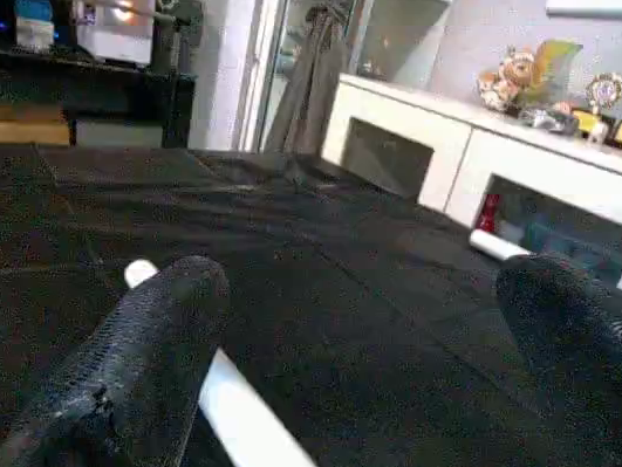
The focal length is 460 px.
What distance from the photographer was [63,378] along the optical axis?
0.06 metres

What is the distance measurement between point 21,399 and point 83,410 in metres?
0.28

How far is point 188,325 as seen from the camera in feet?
0.27

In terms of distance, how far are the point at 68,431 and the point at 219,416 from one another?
0.770 ft

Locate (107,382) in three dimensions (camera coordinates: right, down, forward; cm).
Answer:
(-2.7, 2.0, 6.2)

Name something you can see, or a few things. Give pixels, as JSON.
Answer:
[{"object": "leg", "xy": [254, 435]}, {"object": "white cabinet", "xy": [520, 180]}]

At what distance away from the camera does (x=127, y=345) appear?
0.07m

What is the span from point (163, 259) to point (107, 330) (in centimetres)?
40.7

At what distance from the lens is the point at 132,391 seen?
2.47 inches

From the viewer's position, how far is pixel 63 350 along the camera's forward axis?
1.068 ft

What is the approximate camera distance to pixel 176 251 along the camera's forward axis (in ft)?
1.58

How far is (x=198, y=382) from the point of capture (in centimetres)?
8.5

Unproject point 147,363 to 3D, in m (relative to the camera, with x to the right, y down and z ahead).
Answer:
(-0.024, 0.019, 0.068)

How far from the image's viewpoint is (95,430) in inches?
2.23
